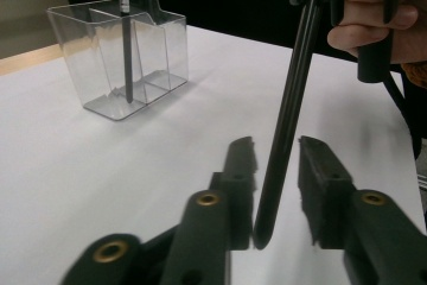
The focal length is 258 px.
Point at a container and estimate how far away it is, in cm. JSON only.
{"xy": [119, 54], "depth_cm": 24.2}
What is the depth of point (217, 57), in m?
0.435
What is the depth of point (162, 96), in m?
0.322
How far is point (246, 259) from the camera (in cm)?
17.3
